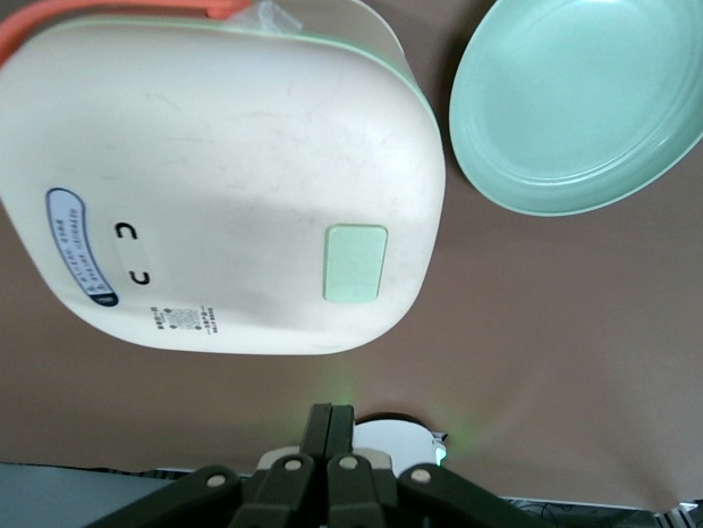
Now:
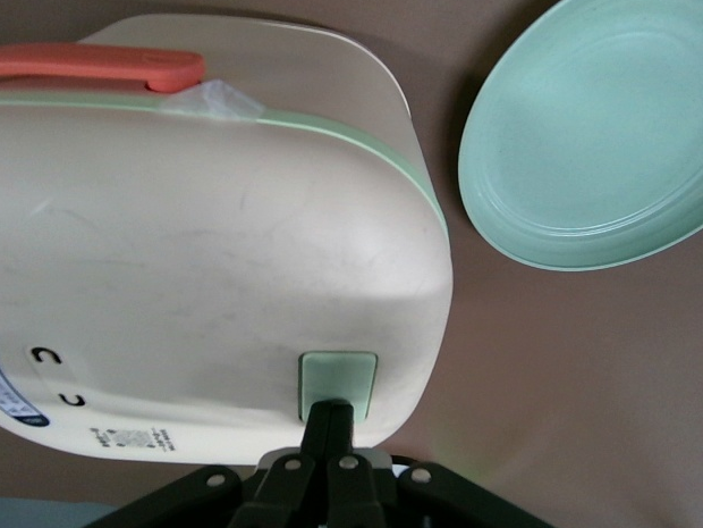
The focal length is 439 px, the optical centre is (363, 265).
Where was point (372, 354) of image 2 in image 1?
[383, 228]
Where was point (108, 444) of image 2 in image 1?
[162, 326]
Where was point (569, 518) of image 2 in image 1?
[558, 477]
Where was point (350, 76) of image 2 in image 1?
[360, 22]
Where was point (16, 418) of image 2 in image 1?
[91, 297]
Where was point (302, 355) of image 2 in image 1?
[328, 229]
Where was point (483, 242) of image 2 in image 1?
[472, 193]
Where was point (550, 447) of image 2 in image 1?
[538, 401]
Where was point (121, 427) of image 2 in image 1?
[176, 306]
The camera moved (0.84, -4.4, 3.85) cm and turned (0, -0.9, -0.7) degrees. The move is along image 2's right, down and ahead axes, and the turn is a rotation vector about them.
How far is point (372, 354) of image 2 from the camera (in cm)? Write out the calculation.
In image 1: (383, 228)
Lens distortion: small
With the camera's turn undone = (383, 228) rotated by (0, 0.9, 0.7) degrees = (390, 228)
Disparity in y = 228 − 354 = -126 px
Pixels from centre = 228 − 265 = -37 px
Depth = (focal length × move down − pixels from centre × move ahead) ÷ disparity = (439 × (-4.4) − (-37) × 3.85) ÷ (-126) = (-1931.6 − (-142.45)) ÷ (-126) = -1789.15 ÷ (-126) = 14.2 cm
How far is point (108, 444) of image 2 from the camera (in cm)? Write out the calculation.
In image 1: (162, 326)
Lens distortion: small
With the camera's turn undone = (162, 326) rotated by (0, 0.9, 0.7) degrees = (170, 323)
Disparity in y = 323 − 444 = -121 px
Pixels from centre = 323 − 265 = 58 px
Depth = (focal length × move down − pixels from centre × move ahead) ÷ disparity = (439 × (-4.4) − 58 × 3.85) ÷ (-121) = (-1931.6 − 223.3) ÷ (-121) = -2154.9 ÷ (-121) = 17.8 cm
